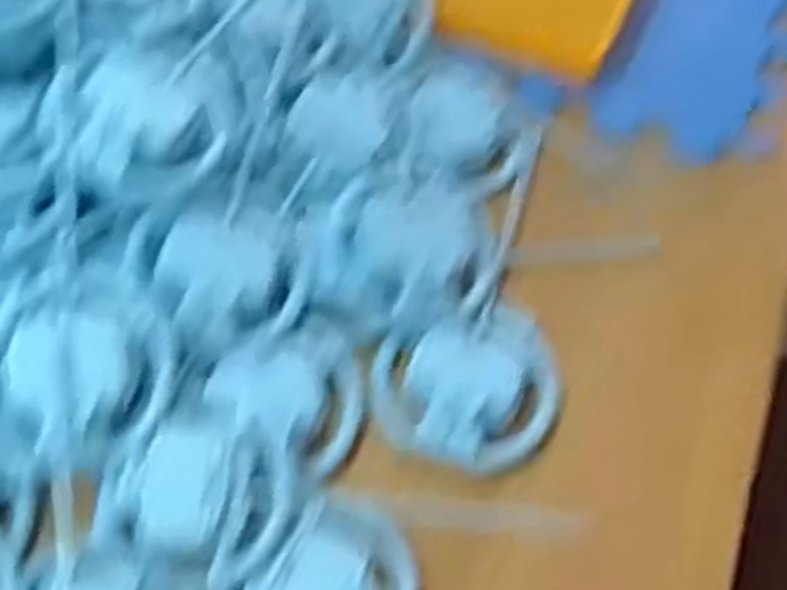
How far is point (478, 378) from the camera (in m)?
0.630
